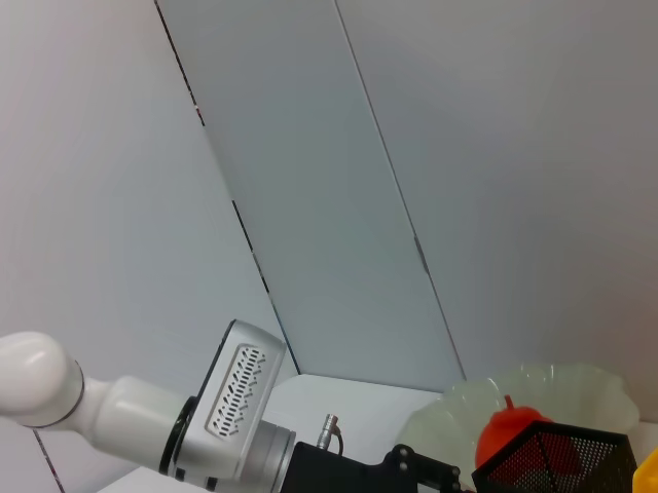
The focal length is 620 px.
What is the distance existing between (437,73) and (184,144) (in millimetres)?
522

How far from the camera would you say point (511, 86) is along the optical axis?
0.563m

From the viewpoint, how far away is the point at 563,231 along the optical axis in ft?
1.895

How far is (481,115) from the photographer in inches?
23.60

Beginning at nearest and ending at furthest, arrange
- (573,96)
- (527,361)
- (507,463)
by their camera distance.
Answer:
(507,463) < (573,96) < (527,361)

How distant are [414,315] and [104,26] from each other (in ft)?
2.097

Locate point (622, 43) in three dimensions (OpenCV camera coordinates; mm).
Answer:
(218, -155, 477)

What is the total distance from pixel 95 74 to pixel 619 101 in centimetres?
75.0

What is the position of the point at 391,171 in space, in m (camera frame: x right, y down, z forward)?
(0.065, -0.090, 0.725)

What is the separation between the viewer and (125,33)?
970mm

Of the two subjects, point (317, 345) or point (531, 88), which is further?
point (317, 345)

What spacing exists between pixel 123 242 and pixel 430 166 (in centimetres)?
51.4

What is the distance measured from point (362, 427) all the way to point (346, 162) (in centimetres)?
33.7

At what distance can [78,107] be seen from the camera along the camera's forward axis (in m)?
0.927

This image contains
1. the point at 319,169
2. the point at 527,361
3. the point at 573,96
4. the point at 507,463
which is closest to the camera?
the point at 507,463

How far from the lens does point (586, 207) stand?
552 millimetres

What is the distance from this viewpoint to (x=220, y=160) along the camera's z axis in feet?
3.390

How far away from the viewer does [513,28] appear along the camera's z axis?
54.2 centimetres

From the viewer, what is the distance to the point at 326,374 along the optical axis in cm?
103.0

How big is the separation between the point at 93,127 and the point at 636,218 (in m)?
0.756

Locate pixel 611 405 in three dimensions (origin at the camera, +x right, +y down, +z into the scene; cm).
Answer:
(24.3, 13.9, 55.4)

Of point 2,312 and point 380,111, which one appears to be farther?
point 2,312

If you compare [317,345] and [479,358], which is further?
[317,345]
